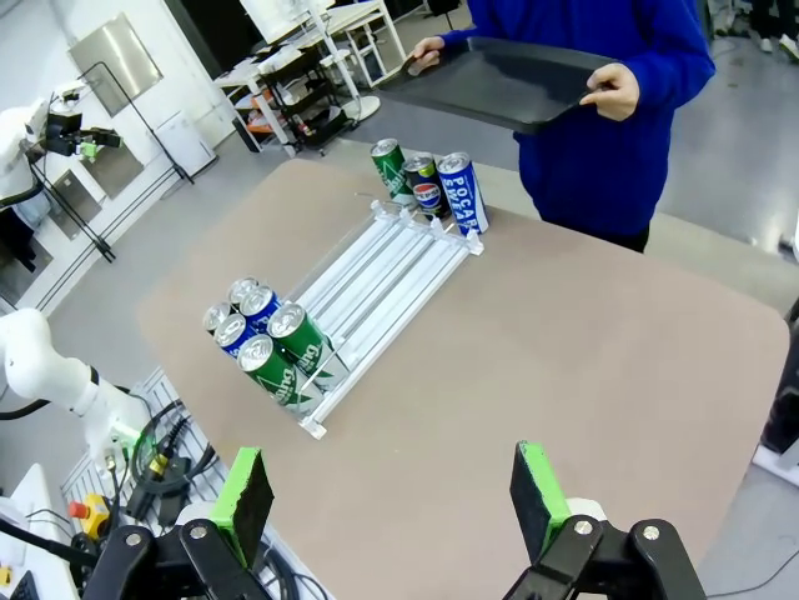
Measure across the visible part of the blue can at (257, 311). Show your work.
Physical span ≈ 5.5 cm
Edge pixels: (250, 325), (269, 289)
Span in the image = √((269 - 250)² + (325 - 289)²) = 41 px
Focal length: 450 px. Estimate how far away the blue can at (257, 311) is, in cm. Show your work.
Distance = focal length · physical span / span in the image = 450 · 5.5 / 41 = 60.4 cm
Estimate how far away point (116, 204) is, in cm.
364.5
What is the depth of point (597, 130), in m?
0.662
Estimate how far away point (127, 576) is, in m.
0.071
